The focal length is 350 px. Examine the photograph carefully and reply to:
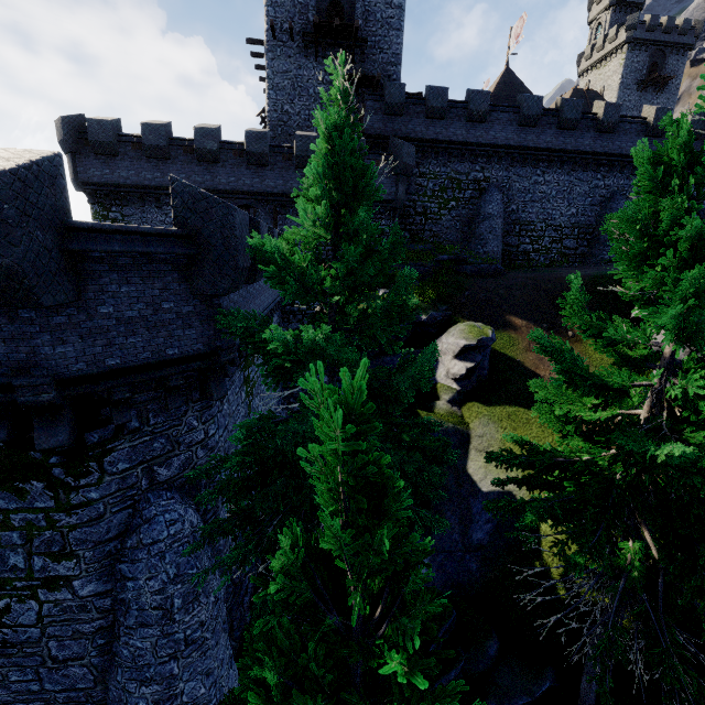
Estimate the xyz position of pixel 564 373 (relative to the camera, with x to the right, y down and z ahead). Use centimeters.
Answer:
(360, 37, 599)

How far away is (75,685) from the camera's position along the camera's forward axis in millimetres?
8266

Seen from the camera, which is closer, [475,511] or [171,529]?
[171,529]

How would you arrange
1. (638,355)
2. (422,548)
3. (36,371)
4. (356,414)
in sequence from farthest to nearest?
(638,355) → (36,371) → (422,548) → (356,414)

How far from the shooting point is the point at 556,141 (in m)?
26.1

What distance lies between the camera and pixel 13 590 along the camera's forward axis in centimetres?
743

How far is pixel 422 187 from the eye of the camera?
26625 millimetres

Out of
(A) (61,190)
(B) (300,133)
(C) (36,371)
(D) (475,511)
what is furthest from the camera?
(B) (300,133)

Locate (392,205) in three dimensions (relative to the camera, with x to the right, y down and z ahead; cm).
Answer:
(271, -991, 2377)

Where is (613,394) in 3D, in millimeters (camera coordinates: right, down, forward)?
(4481, 729, 6062)

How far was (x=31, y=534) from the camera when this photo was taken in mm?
7113

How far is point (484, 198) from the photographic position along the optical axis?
87.7 feet

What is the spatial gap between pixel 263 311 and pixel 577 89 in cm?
4827

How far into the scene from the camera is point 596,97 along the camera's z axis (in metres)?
40.1

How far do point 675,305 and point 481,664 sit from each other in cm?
880

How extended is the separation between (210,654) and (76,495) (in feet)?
17.1

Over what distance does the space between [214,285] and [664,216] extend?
7555 mm

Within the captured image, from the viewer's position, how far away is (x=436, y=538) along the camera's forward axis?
38.0 feet

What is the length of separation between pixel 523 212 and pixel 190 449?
95.8 ft

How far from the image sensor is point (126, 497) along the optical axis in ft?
25.3

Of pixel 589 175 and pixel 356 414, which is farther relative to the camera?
pixel 589 175

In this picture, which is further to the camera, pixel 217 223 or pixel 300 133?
pixel 300 133

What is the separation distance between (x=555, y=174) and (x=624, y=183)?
580 centimetres
